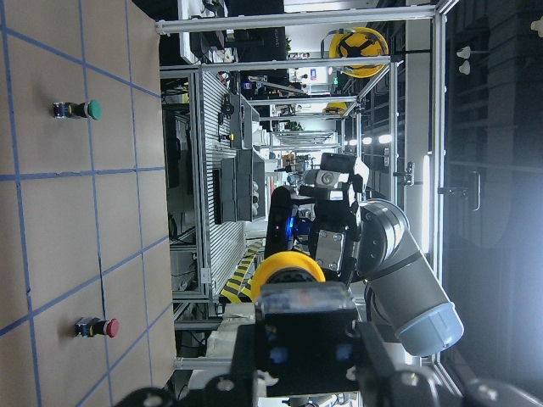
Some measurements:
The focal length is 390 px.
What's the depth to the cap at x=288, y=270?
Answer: 203 millimetres
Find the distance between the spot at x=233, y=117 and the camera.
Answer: 2527 millimetres
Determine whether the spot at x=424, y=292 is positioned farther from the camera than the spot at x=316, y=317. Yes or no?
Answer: yes
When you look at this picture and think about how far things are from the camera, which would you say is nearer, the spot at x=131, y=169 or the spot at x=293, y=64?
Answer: the spot at x=131, y=169
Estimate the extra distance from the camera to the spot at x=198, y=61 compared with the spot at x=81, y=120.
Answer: 1089 millimetres
